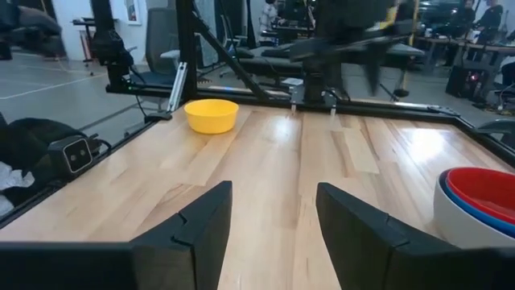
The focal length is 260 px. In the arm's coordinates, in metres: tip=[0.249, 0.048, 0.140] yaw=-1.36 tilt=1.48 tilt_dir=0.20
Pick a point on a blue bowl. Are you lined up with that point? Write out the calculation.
Blue bowl: pixel (497, 224)
Where the gripper would land if lowered vertically: below the image
Error right in the image ≈ 0.235 m
Error up in the image ≈ 0.107 m
Image right, in the arm's axes = (cos(yaw), sin(yaw)) = (cos(-1.36), sin(-1.36)) = (0.209, -0.978)
Image up, in the arm's axes = (-sin(yaw), cos(yaw)) = (0.978, 0.209)
Move = error right × image right + error up × image up = 0.235 × (0.209, -0.978) + 0.107 × (0.978, 0.209) = (0.154, -0.207) m
Target = tip + move = (0.249, 0.048) + (0.154, -0.207) = (0.403, -0.159) m
Length of the move = √(0.154² + (-0.207)²) = 0.258 m
Lined up (within 0.02 m)? 0.258 ≥ 0.02, so no
